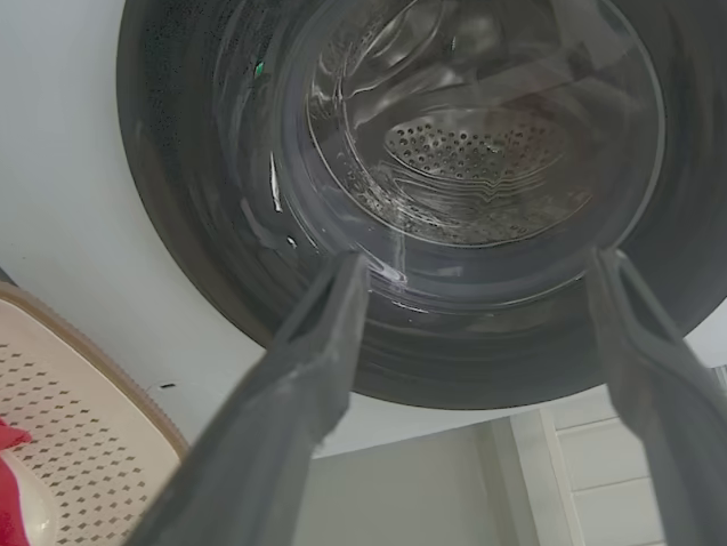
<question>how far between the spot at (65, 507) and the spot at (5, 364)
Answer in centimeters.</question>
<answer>17.0</answer>
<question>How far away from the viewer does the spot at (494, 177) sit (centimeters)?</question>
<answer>49.0</answer>
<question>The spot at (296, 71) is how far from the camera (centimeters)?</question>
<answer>44.6</answer>
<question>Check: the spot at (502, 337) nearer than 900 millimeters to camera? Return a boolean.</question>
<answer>True</answer>
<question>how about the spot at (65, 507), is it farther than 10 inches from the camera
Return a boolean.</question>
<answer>True</answer>
